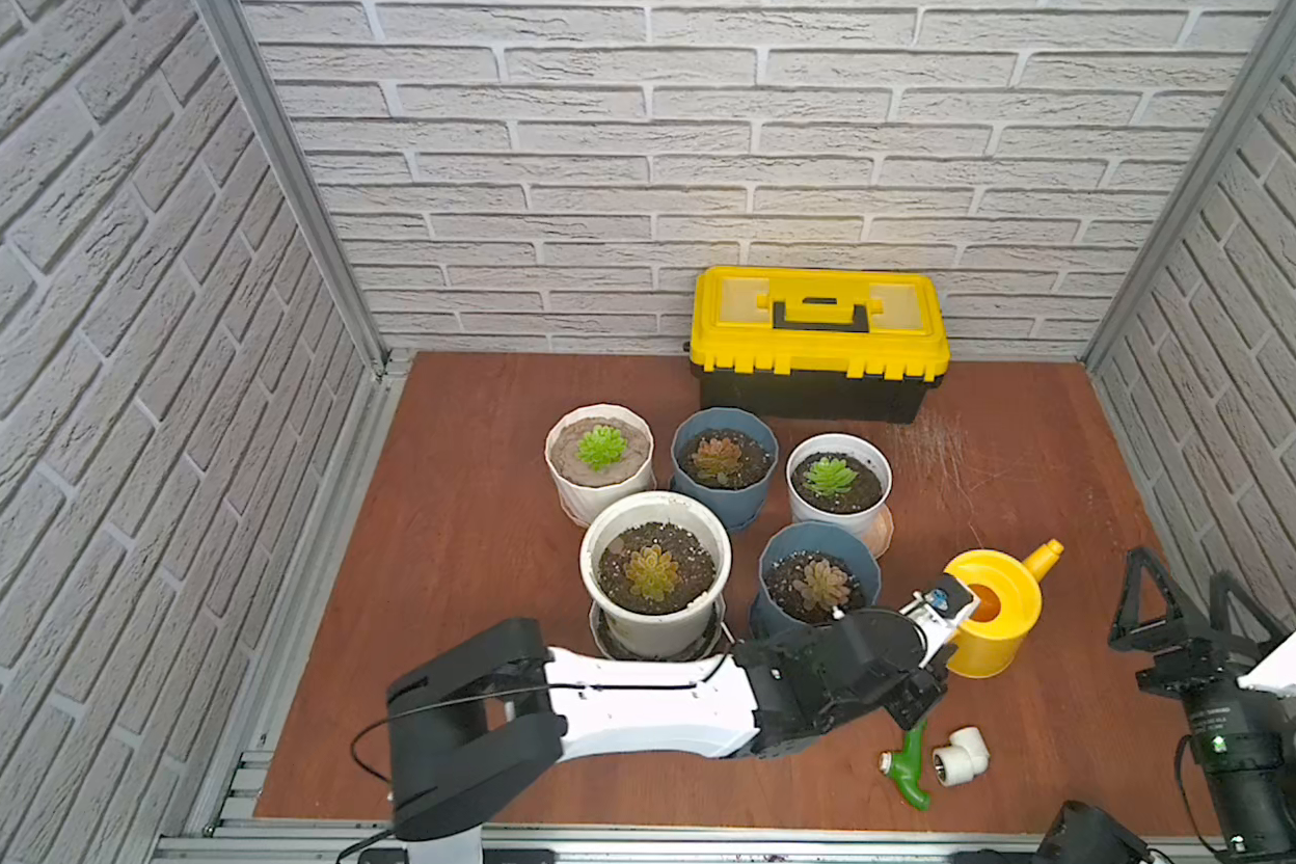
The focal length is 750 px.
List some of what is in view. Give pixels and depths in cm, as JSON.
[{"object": "reddish succulent back blue pot", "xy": [717, 458], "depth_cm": 96.4}]
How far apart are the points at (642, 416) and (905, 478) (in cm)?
39.6
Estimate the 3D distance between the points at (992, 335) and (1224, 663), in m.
0.818
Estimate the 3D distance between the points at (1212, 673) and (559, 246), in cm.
91.9
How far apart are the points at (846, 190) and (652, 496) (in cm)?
50.5
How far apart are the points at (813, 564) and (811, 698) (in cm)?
29.0
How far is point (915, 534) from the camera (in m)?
1.033
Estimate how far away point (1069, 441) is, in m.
1.123
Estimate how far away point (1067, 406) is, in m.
1.207
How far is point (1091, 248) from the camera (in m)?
1.103
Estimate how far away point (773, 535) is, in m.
0.876
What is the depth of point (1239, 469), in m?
0.935
